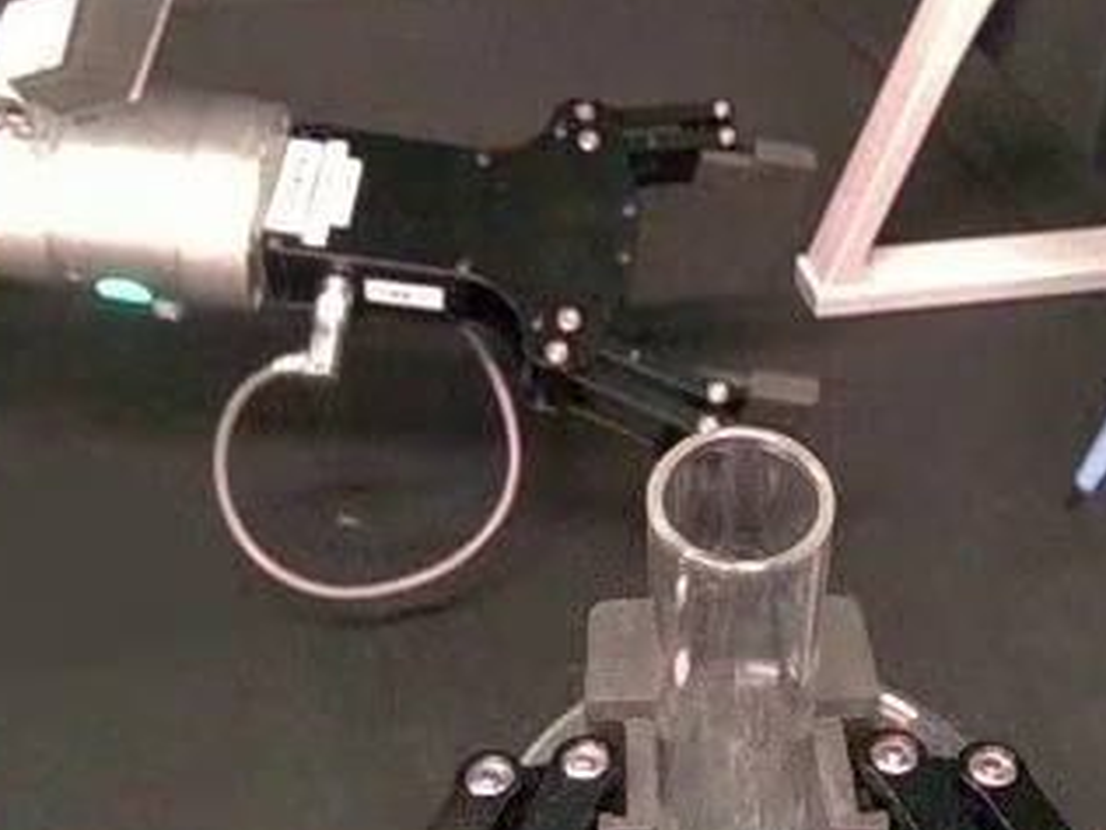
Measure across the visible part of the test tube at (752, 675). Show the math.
Real span ≈ 1.5 cm
Endpoints: (663, 675), (810, 675)
Span in pixels = 810 - 663 = 147 px
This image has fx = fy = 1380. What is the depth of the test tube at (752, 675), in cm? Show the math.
Depth = focal length * real span / span in pixels = 1380 * 1.5 / 147 = 14.1 cm
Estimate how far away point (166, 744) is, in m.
0.361
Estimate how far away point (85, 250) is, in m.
0.349
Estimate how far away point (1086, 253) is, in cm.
55.6
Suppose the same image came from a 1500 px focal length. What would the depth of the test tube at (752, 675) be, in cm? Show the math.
Depth = focal length * real span / span in pixels = 1500 * 1.5 / 147 = 15.3 cm
